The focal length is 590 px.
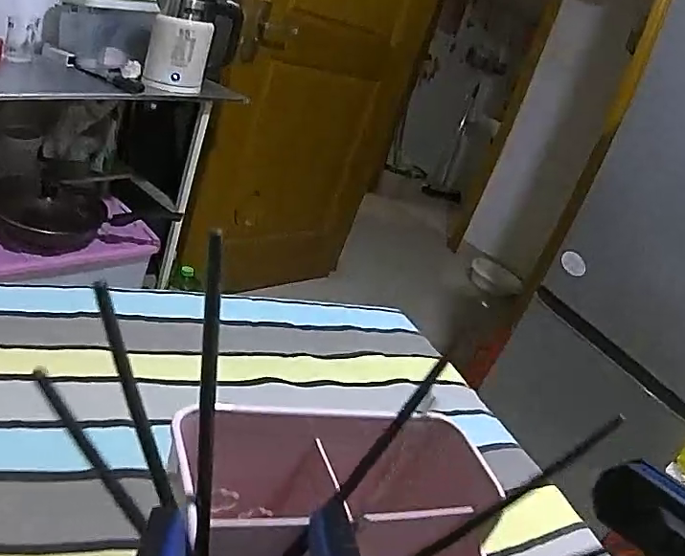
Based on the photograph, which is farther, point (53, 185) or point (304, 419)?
point (53, 185)

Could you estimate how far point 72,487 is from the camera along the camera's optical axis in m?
0.317

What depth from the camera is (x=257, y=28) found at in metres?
1.478

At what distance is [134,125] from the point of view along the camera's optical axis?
165.7 cm

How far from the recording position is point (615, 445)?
1.182 metres

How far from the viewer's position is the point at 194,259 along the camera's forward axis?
5.847 ft

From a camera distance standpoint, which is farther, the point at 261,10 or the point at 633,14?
the point at 633,14

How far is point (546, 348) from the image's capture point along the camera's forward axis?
1.271 meters

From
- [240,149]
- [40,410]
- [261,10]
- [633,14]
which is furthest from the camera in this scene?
[633,14]

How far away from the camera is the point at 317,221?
217.6 cm

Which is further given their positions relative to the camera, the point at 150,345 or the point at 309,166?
the point at 309,166

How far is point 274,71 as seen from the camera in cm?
161.8

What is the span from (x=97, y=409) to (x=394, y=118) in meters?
1.958

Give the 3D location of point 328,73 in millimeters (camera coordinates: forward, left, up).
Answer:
(1778, 27, 645)

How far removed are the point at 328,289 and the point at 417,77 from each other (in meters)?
1.982

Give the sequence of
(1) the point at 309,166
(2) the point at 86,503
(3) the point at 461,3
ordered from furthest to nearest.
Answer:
(3) the point at 461,3 > (1) the point at 309,166 > (2) the point at 86,503

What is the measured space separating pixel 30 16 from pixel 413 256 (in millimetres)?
2152

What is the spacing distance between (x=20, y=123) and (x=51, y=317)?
1.197 metres

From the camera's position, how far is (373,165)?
225.3 cm

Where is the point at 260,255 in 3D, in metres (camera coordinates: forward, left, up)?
(2.019, 0.281, 0.077)

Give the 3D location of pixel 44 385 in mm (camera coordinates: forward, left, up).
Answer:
(363, 204, -70)

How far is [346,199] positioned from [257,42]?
84.5 centimetres

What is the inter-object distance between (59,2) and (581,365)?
1540 millimetres
